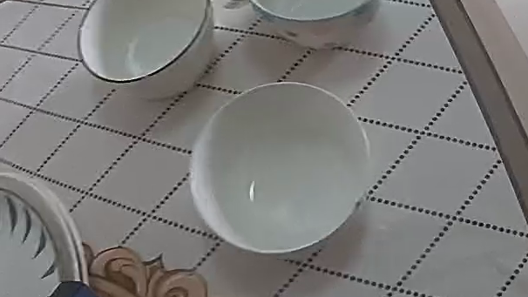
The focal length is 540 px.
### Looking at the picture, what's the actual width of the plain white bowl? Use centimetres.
The width of the plain white bowl is 12.5cm.

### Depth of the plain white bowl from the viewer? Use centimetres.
The depth at the plain white bowl is 39.1cm.

